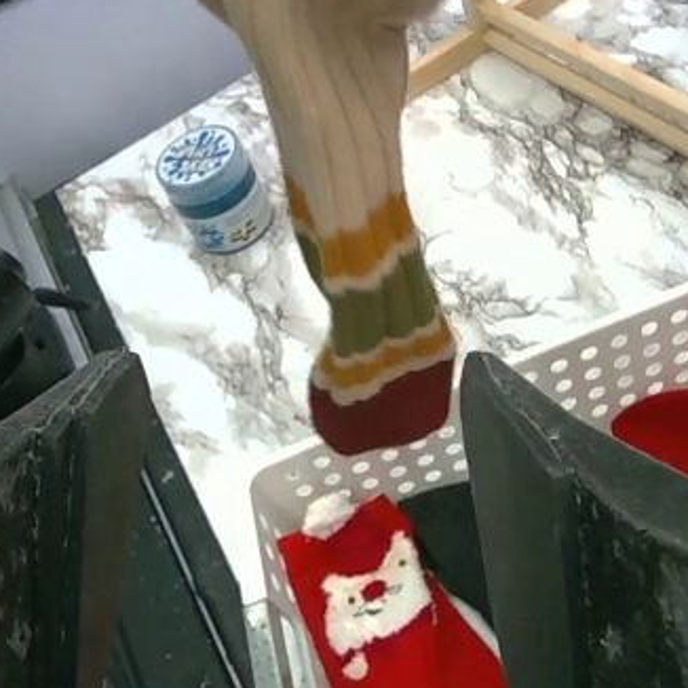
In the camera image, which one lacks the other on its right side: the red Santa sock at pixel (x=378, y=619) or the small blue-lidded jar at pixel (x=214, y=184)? The red Santa sock
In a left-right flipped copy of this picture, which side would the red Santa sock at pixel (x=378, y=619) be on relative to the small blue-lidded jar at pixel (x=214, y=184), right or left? Left
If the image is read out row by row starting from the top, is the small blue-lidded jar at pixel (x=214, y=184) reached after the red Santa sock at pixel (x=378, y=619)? No
